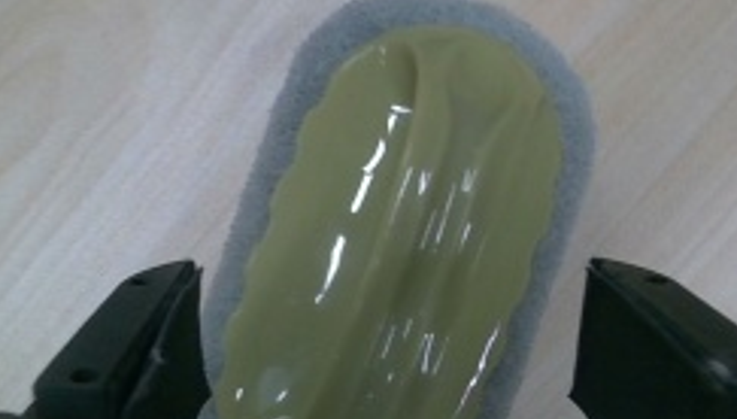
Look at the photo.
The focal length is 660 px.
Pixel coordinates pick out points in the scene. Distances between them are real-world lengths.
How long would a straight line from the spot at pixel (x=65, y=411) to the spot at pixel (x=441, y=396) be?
Approx. 0.086 metres
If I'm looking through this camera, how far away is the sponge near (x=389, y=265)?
Approx. 0.130 metres
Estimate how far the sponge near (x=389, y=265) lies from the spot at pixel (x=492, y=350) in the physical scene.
Approx. 0.030 metres
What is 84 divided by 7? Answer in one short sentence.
84 divided by 7 is 12.
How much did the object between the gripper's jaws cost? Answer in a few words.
Can't tell from the photo.
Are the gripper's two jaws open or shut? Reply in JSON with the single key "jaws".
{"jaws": "open"}
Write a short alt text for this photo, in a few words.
Glossy green and grey pad between black gripper jaws
